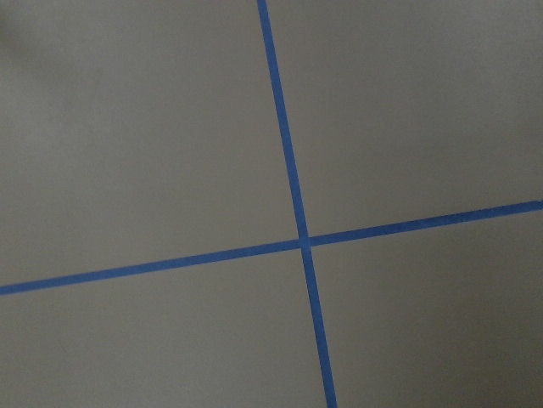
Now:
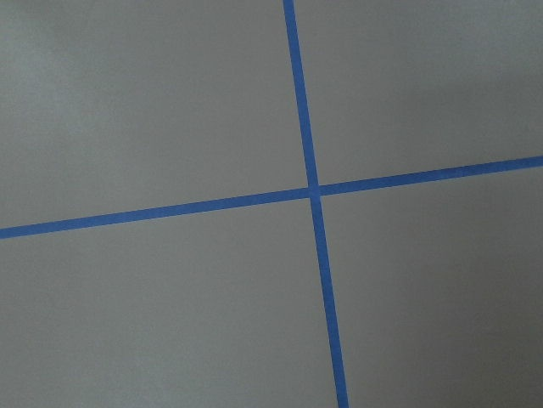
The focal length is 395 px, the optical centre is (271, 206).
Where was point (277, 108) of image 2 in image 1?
[267, 167]
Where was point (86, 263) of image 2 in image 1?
[97, 315]
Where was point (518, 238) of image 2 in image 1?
[497, 280]
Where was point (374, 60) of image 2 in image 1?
[354, 120]
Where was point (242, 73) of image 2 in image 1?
[234, 136]
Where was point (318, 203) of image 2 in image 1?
[309, 253]
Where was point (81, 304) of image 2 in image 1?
[93, 354]
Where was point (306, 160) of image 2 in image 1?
[296, 213]
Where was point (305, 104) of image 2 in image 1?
[293, 163]
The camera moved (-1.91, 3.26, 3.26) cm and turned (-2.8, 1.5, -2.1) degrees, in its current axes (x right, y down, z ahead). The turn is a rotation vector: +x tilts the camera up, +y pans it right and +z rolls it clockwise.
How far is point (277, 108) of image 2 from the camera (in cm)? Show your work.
Match in image 1: (267, 167)
Lens distortion: small
With the camera's turn undone = (267, 167) rotated by (2.8, -1.5, 2.1) degrees = (258, 147)
Shift in y = 147 - 108 = 39 px
Pixels from centre = 147 - 206 = -59 px
Depth = (focal length * move down - pixels from centre * move ahead) / shift = (395 * 3.26 - (-59) * 3.26) / 39 = (1287.7 - (-192.34)) / 39 = 1480.04 / 39 = 37.9 cm
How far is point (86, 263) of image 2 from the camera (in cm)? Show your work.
Match in image 1: (97, 315)
Lens distortion: small
With the camera's turn undone = (97, 315) rotated by (2.8, -1.5, 2.1) degrees = (83, 289)
Shift in y = 289 - 263 = 26 px
Pixels from centre = 289 - 206 = 83 px
Depth = (focal length * move down - pixels from centre * move ahead) / shift = (395 * 3.26 - 83 * 3.26) / 26 = (1287.7 - 270.58) / 26 = 1017.12 / 26 = 39.1 cm
